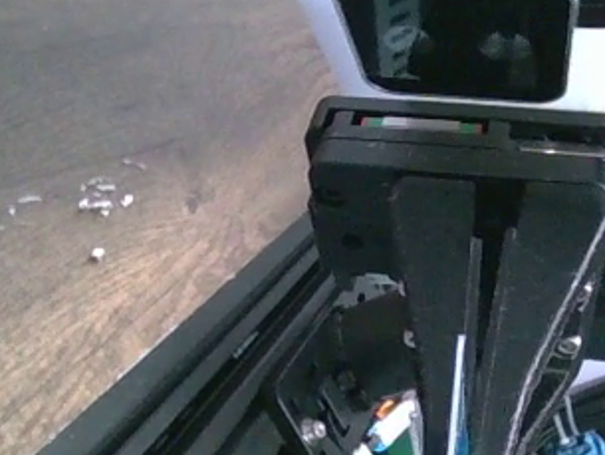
<question>What's the distance to the spot at x=352, y=12 from the camera position? Give it in mm.</question>
<answer>146 mm</answer>
<question>What's the distance to the spot at x=157, y=251 from the camera position? Give it in mm.</question>
<answer>390 mm</answer>
<question>What's the distance to the spot at x=52, y=118 from the camera position? Give it in mm.</question>
<answer>365 mm</answer>
<question>What's the distance to the spot at x=514, y=414 from the camera position? Give it in mm.</question>
<answer>149 mm</answer>
<question>What's the distance to the spot at x=395, y=203 from the camera position? Give it in mm.</question>
<answer>176 mm</answer>
<question>What's the distance to the spot at x=203, y=293 from the camera position? Give it in mm.</question>
<answer>407 mm</answer>
<question>How far off is the spot at x=417, y=169 from whoever took this picture? Give it in mm.</question>
<answer>178 mm</answer>
